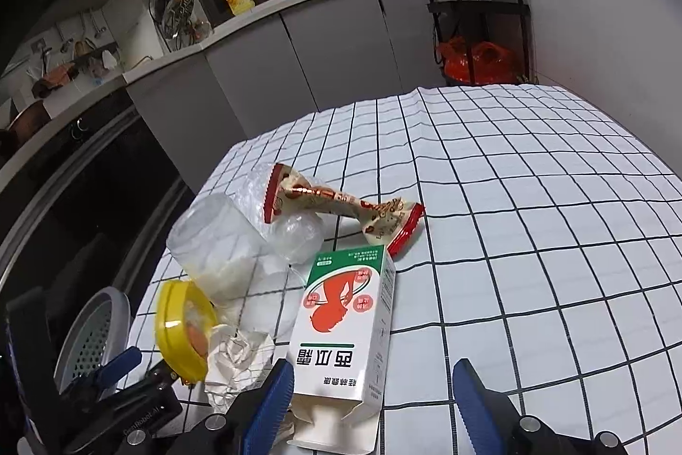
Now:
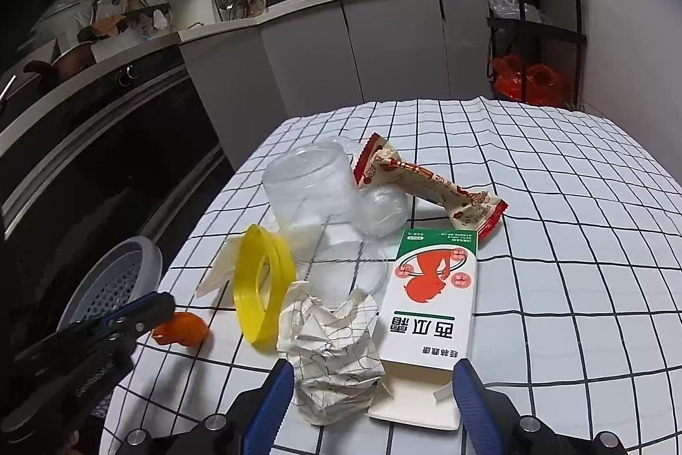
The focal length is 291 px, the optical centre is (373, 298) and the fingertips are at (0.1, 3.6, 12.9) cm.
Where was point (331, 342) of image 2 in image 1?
[232, 385]
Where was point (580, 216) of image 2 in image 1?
[518, 200]
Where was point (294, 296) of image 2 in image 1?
[218, 339]
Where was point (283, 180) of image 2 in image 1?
[181, 241]
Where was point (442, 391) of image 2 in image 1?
[349, 418]
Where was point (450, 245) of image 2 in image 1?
[355, 266]
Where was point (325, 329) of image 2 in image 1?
[234, 371]
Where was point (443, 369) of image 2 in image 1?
[343, 398]
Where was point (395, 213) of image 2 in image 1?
[307, 240]
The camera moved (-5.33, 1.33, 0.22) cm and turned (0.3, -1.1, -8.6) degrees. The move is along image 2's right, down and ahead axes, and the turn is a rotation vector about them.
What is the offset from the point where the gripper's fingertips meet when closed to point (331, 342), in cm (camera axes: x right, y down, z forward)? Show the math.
In image 1: (232, 385)
Lens distortion: too large to triangulate
Depth by eye ≈ 13.1 cm
Right of the camera = (x − centre x) × depth / focal length = (331 − 373) × 13.1 / 291 = -1.9 cm
Down from the camera = (y − centre y) × depth / focal length = (342 − 298) × 13.1 / 291 = 2.0 cm
From the fingertips = (right, down, depth) − fingertips = (-1.9, 2.0, 13.1) − (0.1, 3.6, 12.9) = (-2.0, -1.6, 0.2) cm
Would the fingertips close on that exact spot? maybe
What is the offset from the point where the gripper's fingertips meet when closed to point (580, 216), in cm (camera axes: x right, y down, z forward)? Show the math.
In image 1: (518, 200)
Lens distortion: too large to triangulate
Depth by eye ≈ 21.1 cm
Right of the camera ≈ 19.2 cm
Down from the camera ≈ -7.5 cm
From the fingertips = (right, down, depth) − fingertips = (19.2, -7.5, 21.1) − (0.1, 3.6, 12.9) = (19.1, -11.1, 8.2) cm
Would the fingertips close on that exact spot? no
